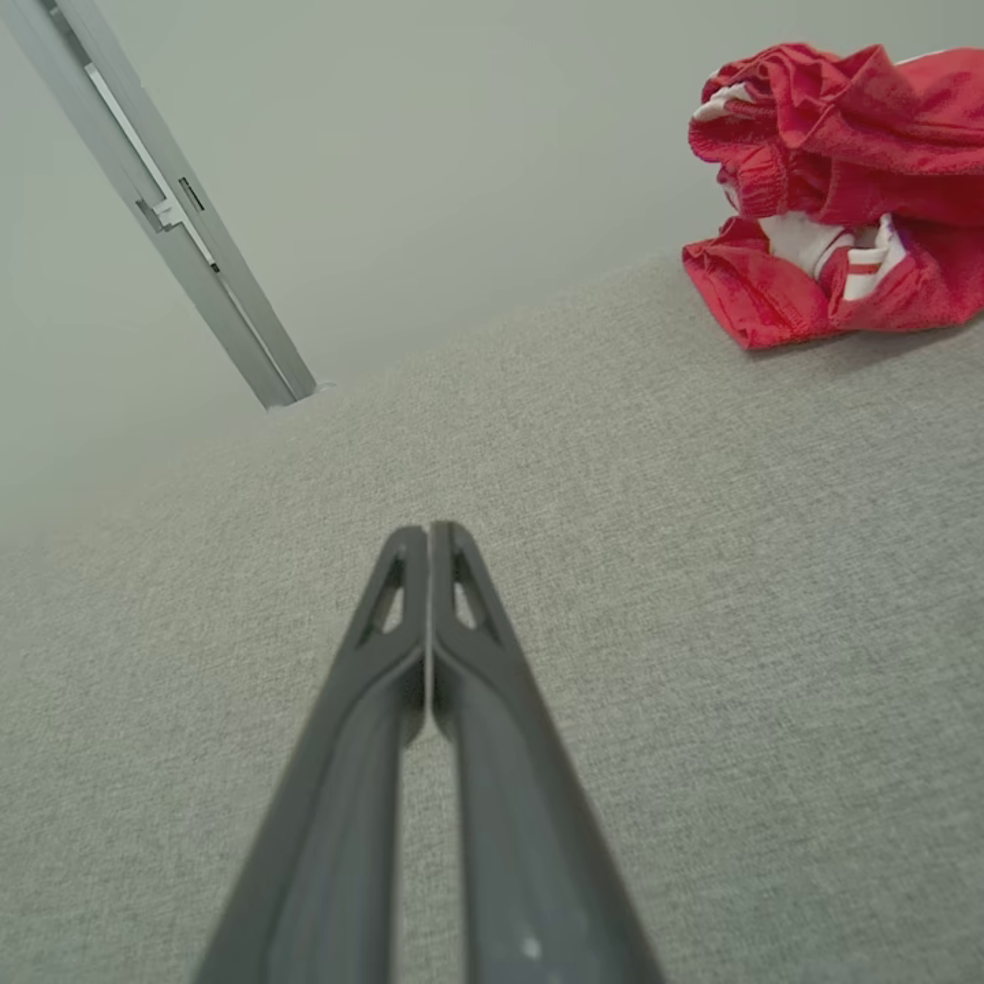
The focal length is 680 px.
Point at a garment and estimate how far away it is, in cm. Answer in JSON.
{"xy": [962, 179], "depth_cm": 22.7}
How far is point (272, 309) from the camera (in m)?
0.759
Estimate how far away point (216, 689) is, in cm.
26.2
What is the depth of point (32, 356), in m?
0.776
